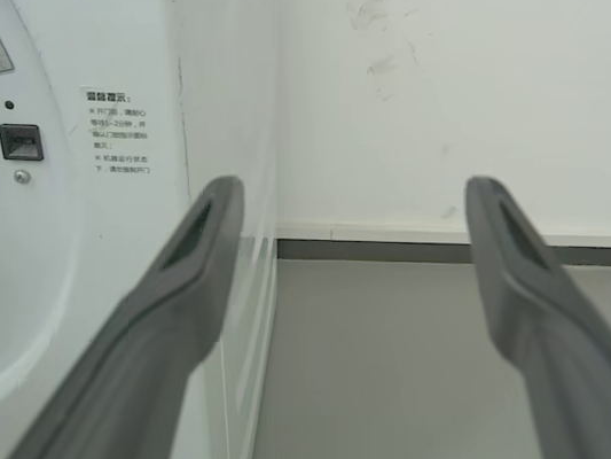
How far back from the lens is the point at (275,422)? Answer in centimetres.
78.5 centimetres from the camera.
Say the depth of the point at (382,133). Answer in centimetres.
Close to 96.4 centimetres.
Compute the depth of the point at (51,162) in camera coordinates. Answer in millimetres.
340 millimetres or so.
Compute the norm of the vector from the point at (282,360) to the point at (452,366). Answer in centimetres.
Estimated: 25.3 centimetres.
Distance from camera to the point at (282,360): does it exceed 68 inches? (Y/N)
N
